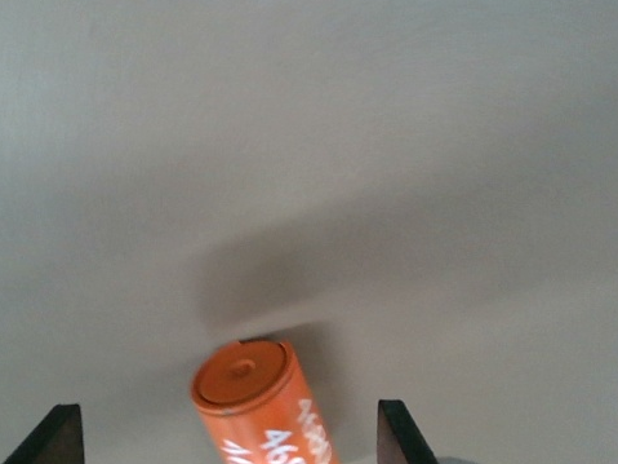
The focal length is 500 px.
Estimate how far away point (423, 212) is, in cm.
20.6
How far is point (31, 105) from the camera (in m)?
0.184
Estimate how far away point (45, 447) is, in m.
0.124
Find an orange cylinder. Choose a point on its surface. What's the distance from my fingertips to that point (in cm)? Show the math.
Where the fingertips would meet: pixel (233, 413), depth ≈ 16.4 cm
Orange cylinder: pixel (253, 400), depth ≈ 19.0 cm
Ahead = object depth − fingertip depth = 19.0 − 16.4 = 2.6 cm
Right of the fingertips ≈ 0.6 cm
Down from the fingertips ≈ 0.5 cm
Straight-line distance = √(ahead² + right² + down²) = √(2.6² + 0.6² + 0.5²) = 2.7 cm
